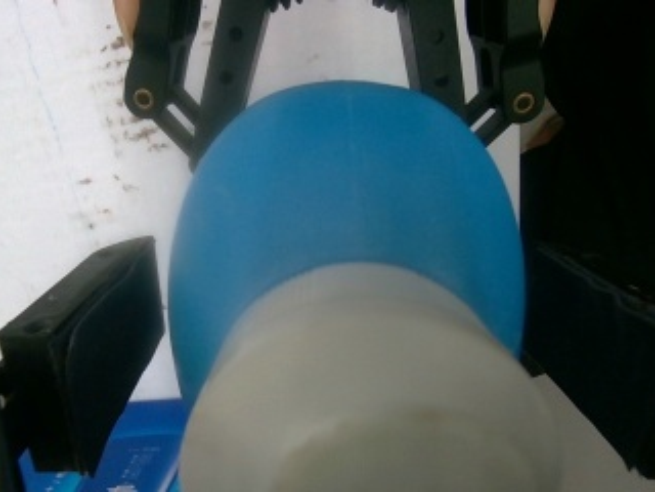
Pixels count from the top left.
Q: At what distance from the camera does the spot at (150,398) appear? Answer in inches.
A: 13.7
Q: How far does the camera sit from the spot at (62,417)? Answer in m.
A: 0.065
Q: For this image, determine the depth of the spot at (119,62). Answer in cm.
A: 27.2
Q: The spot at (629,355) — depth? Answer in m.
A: 0.069
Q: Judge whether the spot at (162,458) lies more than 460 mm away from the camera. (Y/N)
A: N
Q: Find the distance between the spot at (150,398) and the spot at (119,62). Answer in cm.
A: 25.1
